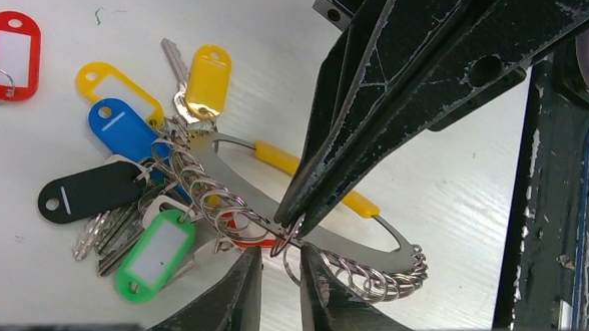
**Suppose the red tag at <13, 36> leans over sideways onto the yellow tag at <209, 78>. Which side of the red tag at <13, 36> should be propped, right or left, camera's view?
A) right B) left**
A) right

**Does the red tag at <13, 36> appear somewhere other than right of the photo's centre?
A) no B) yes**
B) yes

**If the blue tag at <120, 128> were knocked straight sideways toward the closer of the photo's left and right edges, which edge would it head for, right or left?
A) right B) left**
B) left

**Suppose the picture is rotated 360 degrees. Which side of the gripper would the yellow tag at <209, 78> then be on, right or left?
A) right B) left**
B) left

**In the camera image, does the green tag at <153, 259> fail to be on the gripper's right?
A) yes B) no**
A) yes

